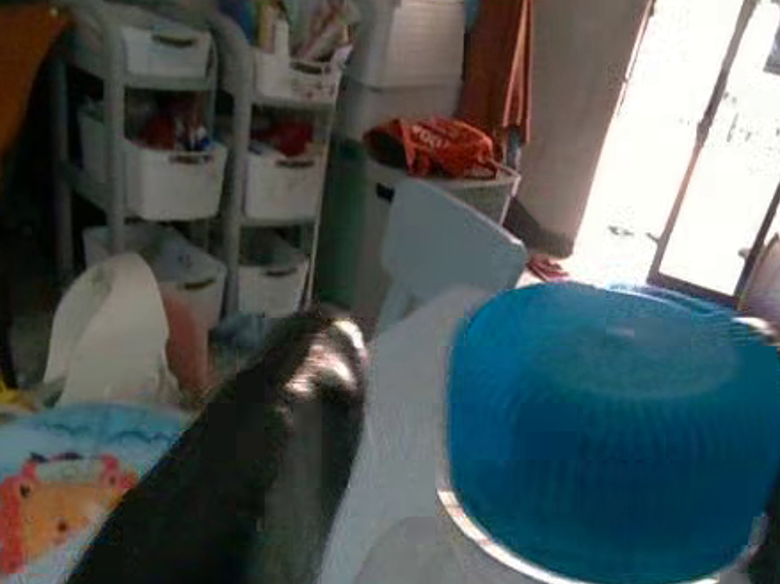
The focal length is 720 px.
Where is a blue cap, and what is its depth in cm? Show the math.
Pixel: (619, 419)
Endpoints: (597, 583), (632, 294)
Size in the image = √((632 - 597)² + (583 - 294)²) = 291 px
True size ≈ 3.3 cm
Depth = focal length · true size / size in the image = 720 · 3.3 / 291 = 8.2 cm
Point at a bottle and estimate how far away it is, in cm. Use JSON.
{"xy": [619, 378], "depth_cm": 7.8}
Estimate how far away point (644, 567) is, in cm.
7.9
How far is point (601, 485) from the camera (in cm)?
7.7
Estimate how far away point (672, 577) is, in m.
0.079
